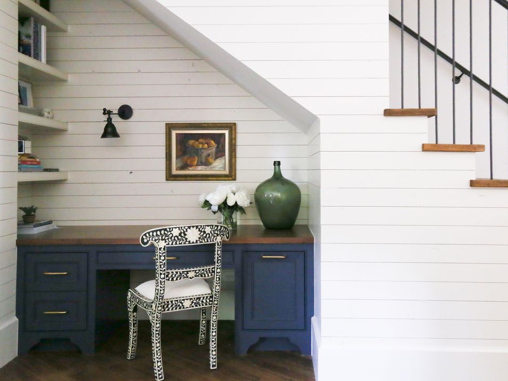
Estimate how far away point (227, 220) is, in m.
3.045
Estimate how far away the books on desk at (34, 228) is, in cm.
290.2
